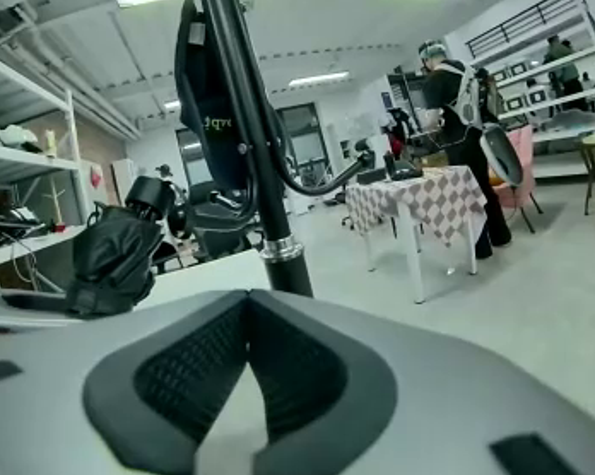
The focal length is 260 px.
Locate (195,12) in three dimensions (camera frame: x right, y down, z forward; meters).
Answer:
(-0.127, -0.288, 0.235)

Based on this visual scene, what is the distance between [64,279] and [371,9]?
4.455m

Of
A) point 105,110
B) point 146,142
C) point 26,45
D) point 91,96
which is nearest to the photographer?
point 26,45

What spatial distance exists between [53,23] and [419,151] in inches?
256.62

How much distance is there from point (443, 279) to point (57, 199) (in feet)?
8.806

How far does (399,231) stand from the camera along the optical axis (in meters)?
2.844

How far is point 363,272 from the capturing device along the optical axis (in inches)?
90.52

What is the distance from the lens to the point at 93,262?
0.503 ft

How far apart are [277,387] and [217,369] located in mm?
24

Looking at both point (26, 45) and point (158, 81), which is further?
point (158, 81)

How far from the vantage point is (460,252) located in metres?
2.110

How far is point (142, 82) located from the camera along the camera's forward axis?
2.814 m

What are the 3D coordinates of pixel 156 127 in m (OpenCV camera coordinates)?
(-2.339, -1.756, 3.586)

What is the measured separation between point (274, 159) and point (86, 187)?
1.867 metres

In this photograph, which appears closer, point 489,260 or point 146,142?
point 489,260

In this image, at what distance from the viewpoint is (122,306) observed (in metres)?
0.166

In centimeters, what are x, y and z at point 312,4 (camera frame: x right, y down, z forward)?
(27.2, -261.6, 219.6)

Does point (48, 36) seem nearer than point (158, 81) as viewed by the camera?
Yes

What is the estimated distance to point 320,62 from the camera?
3618 millimetres

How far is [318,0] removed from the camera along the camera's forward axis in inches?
84.81

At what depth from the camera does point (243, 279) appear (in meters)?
0.829

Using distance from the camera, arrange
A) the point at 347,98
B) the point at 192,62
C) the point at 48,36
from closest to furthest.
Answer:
the point at 192,62 < the point at 48,36 < the point at 347,98

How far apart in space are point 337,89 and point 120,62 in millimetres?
3810
